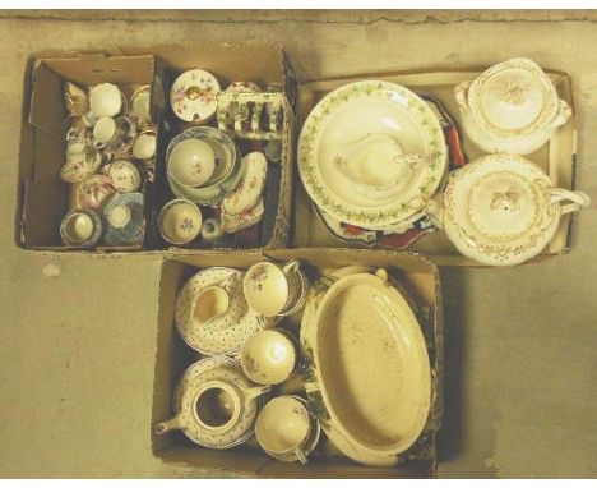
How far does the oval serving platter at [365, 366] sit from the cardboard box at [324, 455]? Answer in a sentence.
They're about 0.17 m apart.
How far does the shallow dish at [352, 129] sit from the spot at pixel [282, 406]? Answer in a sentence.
They're about 0.48 m apart.
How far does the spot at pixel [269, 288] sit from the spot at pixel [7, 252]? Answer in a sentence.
They're about 0.58 m apart.
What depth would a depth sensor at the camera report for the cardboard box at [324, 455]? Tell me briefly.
1.54 m.
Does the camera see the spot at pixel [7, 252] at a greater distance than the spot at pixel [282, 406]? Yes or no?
yes
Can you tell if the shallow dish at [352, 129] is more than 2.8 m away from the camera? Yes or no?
no
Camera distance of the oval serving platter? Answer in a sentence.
I'd estimate 1.49 m.
